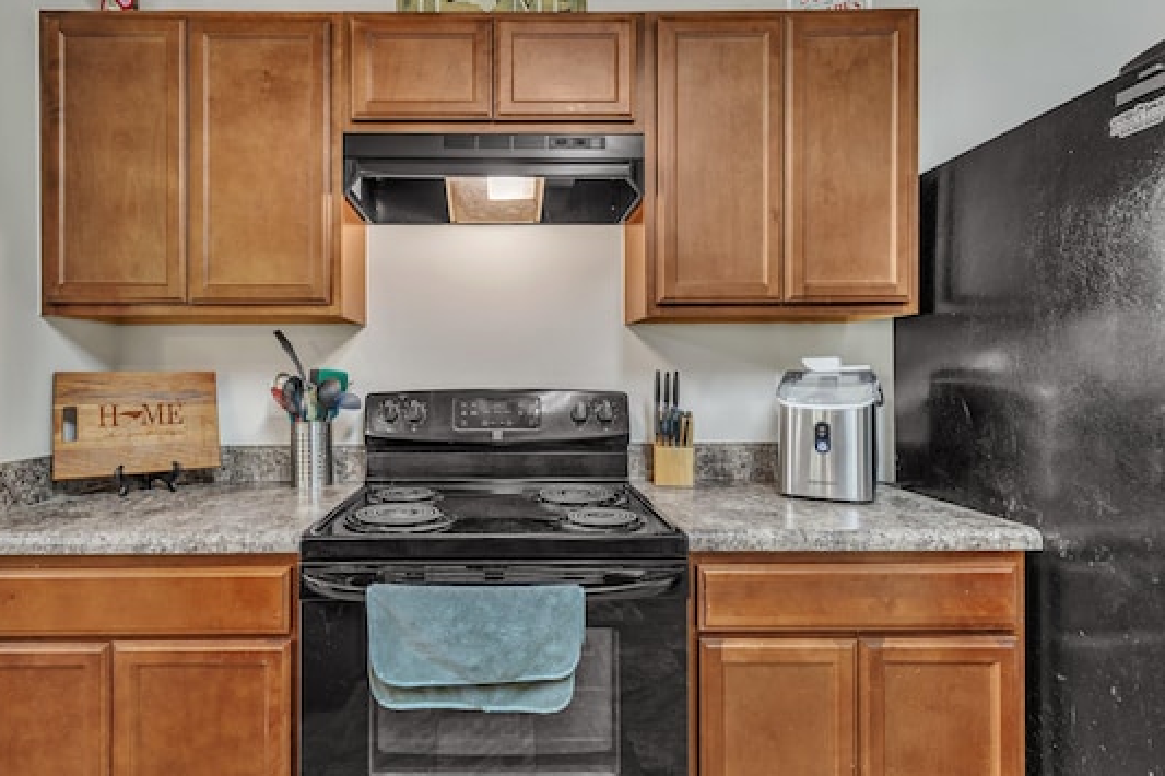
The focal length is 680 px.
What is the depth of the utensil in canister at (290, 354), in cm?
210.0
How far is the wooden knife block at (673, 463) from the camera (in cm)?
203.7
